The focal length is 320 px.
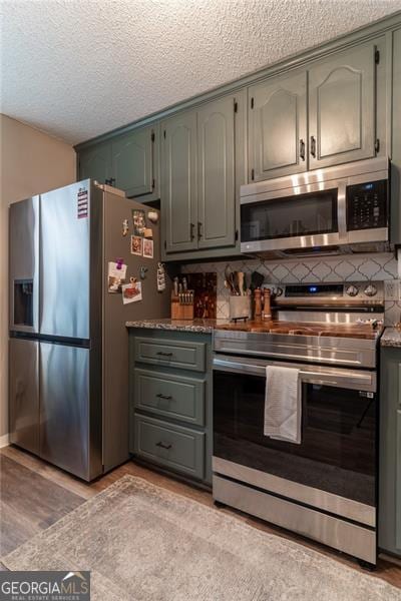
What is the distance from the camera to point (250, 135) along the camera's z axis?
2.00 metres

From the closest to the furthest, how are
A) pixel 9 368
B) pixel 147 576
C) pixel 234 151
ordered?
pixel 147 576
pixel 234 151
pixel 9 368

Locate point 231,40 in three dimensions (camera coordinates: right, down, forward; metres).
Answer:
(0.16, -1.40, 1.71)

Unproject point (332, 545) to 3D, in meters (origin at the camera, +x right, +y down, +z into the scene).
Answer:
(0.58, 1.08, 1.40)

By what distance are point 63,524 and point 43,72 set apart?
2.56 meters

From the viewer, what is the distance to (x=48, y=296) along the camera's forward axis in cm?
216

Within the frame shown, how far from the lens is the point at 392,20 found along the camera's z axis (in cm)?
157

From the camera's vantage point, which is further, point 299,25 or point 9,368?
point 9,368

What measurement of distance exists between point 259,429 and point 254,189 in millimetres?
1339

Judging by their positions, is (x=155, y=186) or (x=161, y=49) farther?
(x=155, y=186)

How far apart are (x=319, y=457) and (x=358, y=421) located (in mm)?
251

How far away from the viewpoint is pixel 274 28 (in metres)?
1.64

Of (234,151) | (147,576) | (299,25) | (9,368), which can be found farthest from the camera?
(9,368)

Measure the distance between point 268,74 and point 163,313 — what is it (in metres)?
1.69

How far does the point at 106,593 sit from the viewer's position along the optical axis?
1.22 meters

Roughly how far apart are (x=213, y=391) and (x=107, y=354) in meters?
0.71

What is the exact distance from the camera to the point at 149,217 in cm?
229

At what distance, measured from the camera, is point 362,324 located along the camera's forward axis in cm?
184

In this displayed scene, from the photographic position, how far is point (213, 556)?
1.40 m

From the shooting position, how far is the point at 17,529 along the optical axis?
1.57 metres

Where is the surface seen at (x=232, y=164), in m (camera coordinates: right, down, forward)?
(0.21, -0.88, 2.07)

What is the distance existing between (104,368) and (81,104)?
1.86 metres

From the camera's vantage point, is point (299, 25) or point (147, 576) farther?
point (299, 25)
